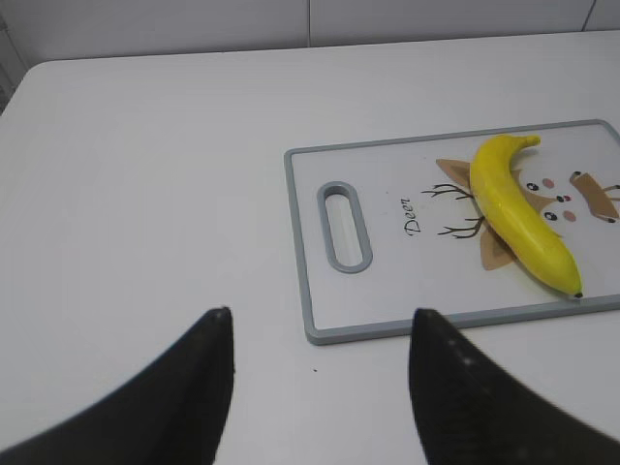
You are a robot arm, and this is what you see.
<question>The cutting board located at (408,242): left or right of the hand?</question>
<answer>right</answer>
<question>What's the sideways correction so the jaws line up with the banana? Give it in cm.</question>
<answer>right 16.7</answer>
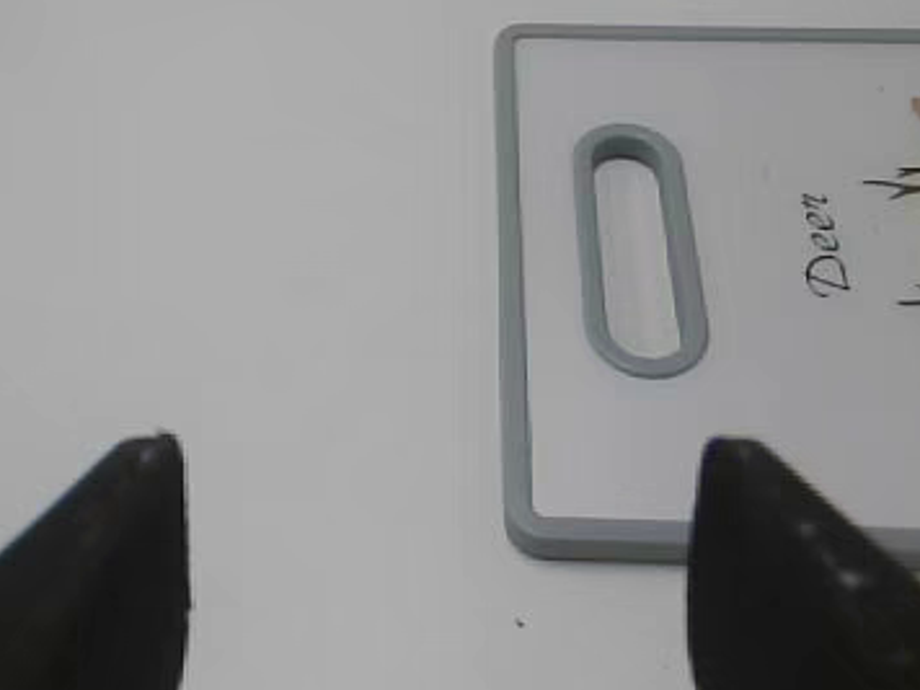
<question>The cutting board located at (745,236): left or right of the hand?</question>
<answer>right</answer>
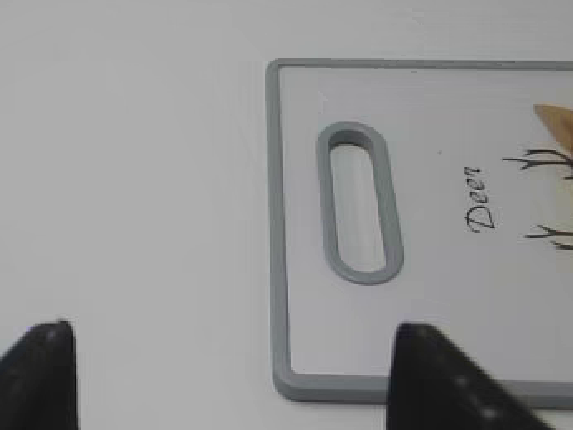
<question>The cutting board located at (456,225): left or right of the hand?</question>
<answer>right</answer>
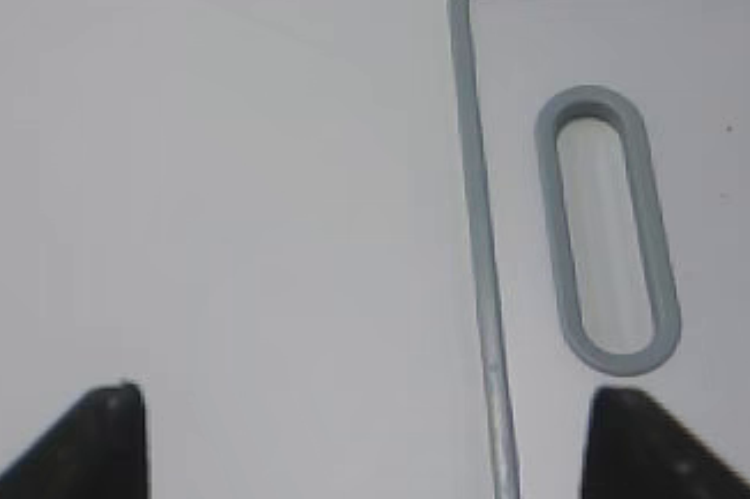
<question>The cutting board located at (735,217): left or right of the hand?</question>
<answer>right</answer>
